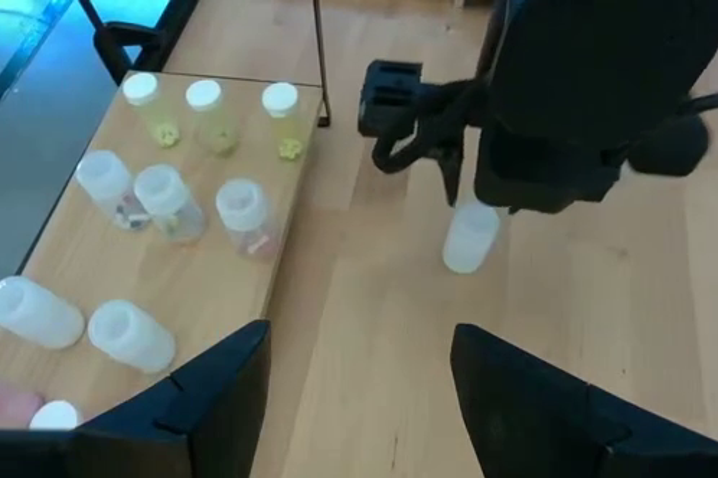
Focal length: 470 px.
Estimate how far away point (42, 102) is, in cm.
177.1
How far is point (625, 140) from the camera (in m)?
0.16
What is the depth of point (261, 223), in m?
0.32
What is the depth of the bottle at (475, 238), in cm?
34.7
